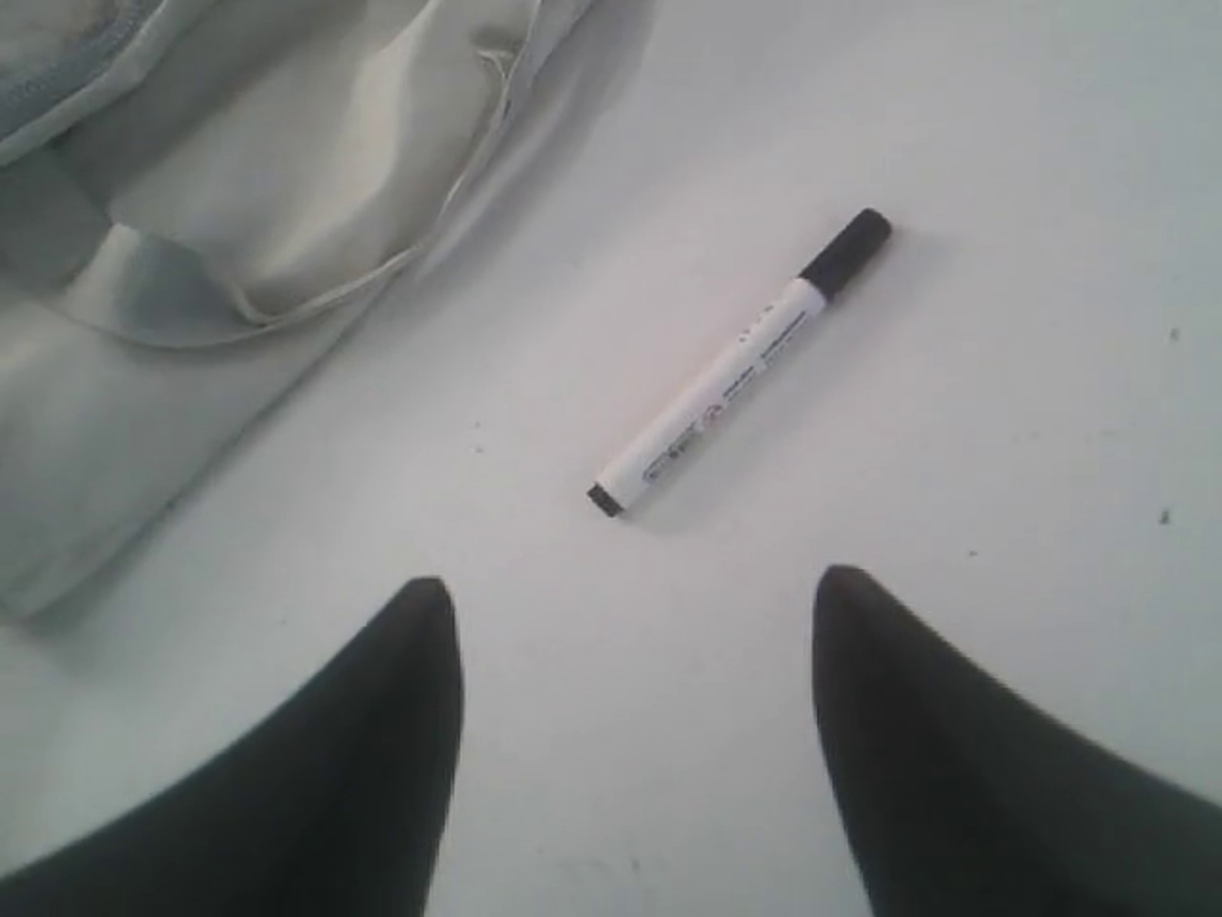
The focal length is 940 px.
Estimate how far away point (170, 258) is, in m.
0.33
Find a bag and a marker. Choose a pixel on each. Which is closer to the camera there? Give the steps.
Bag: at (226, 170), depth ≈ 36.7 cm
Marker: at (749, 358), depth ≈ 31.3 cm
Comparison: 31.3 < 36.7
Answer: marker
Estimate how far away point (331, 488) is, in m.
0.35
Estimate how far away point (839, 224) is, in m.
0.33
